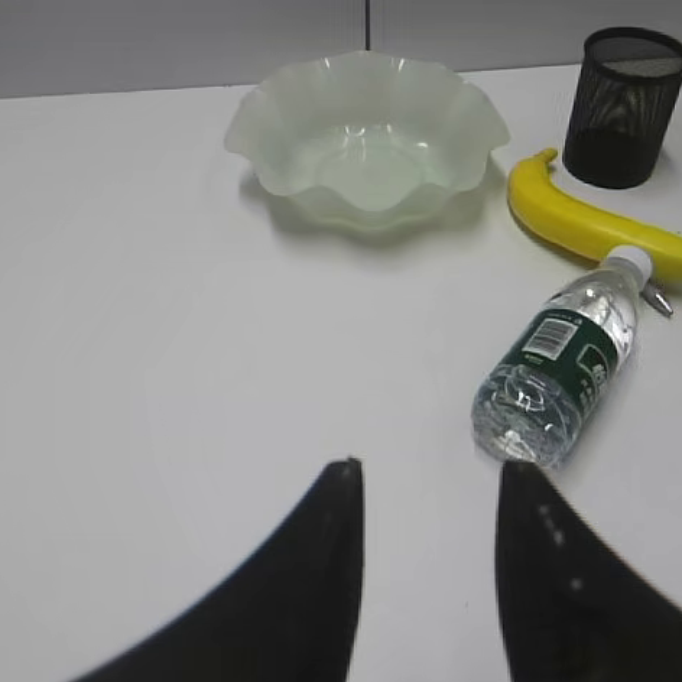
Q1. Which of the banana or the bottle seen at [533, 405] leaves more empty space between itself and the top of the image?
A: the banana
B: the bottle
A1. B

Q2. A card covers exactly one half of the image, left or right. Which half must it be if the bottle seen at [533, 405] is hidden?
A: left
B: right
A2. B

